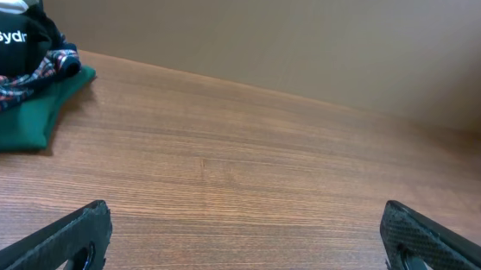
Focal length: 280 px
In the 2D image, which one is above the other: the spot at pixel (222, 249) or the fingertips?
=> The fingertips.
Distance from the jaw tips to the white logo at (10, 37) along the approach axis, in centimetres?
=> Approximately 22.8 cm.
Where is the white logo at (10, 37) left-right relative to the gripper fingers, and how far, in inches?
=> Left: 9.9 in.
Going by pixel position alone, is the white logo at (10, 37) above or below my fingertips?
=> Above.
